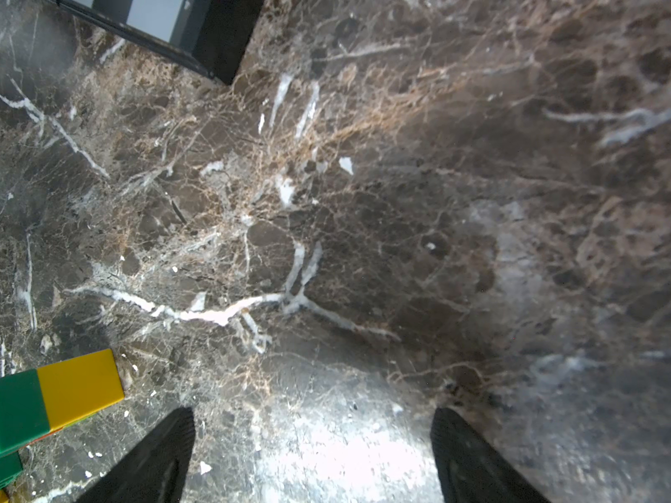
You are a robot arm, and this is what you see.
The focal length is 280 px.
[request] Where along the depth axis is point (x=87, y=163), counting from the camera? A rough figure will do. Answer in a sentence.
[reply] It's 18 cm away.
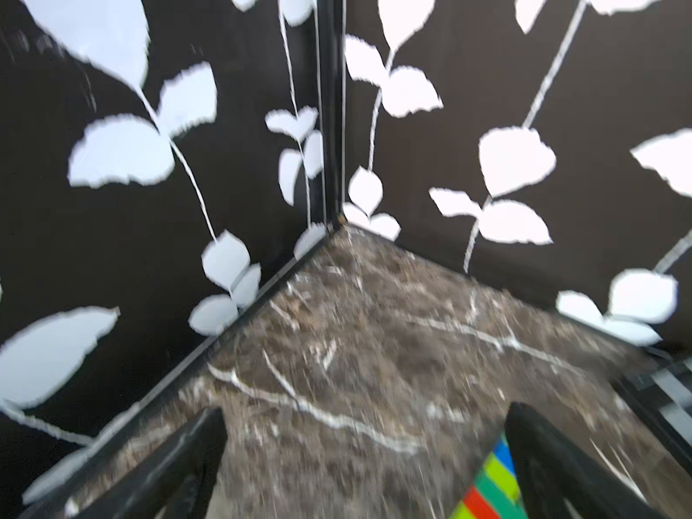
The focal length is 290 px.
[request] Where along the depth axis is point (x=453, y=212), counting from the camera? A rough figure will do. Answer in a sentence.
[reply] It's 51 cm away.
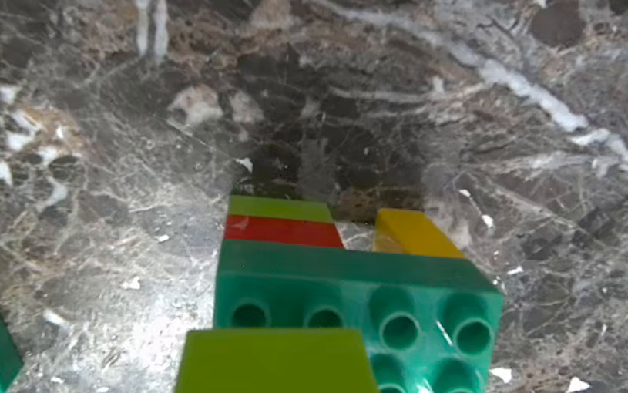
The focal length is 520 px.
[request] Where along the depth axis is point (x=263, y=133), counting from the camera? A rough figure will do. Answer in a sentence.
[reply] It's 16 cm away.
